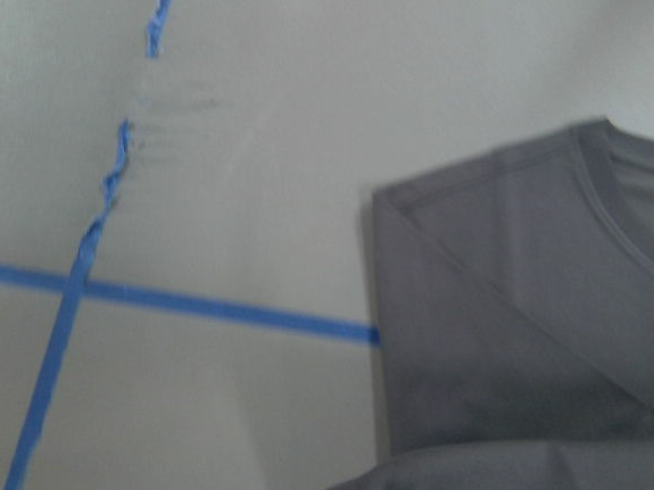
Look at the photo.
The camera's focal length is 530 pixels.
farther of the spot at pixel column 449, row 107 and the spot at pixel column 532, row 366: spot at pixel column 449, row 107
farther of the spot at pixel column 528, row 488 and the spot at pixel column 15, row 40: spot at pixel column 15, row 40
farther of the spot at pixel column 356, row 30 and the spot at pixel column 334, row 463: spot at pixel column 356, row 30
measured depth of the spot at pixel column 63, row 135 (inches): 12.1
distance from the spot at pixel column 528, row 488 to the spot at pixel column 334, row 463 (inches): 3.7
